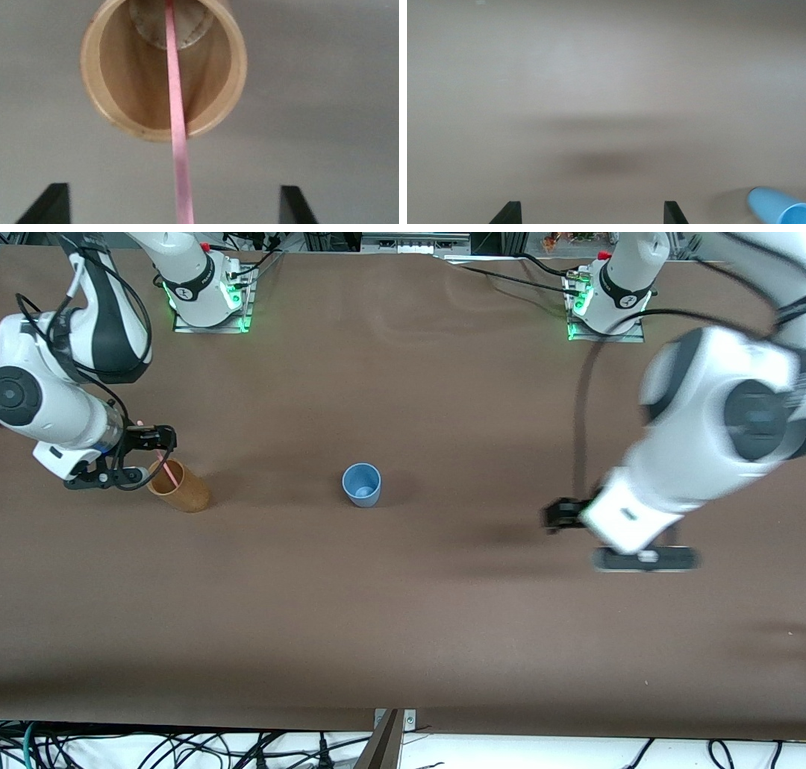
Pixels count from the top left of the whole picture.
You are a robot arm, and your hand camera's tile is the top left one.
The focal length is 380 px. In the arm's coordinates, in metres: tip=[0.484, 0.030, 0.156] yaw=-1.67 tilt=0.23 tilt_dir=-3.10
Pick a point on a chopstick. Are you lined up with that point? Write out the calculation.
Chopstick: at (181, 154)
Spot straight below the gripper: (178, 179)
Offset right in the picture ~ 0.001 m
Offset up in the picture ~ 0.005 m
Picture right, in the arm's axes = (cos(yaw), sin(yaw)) = (cos(-1.67), sin(-1.67)) = (-0.099, -0.995)
Picture up, in the arm's axes = (-sin(yaw), cos(yaw)) = (0.995, -0.099)
Move = offset right * picture right + offset up * picture up = 0.001 * (-0.099, -0.995) + 0.005 * (0.995, -0.099) = (0.005, -0.001) m
New position = tip + move = (0.484, 0.030) + (0.005, -0.001) = (0.489, 0.029) m
Distance to move = sqrt(0.005**2 + (-0.001)**2) = 0.005 m
Lined up (within 0.02 m)? 0.005 < 0.02, so yes
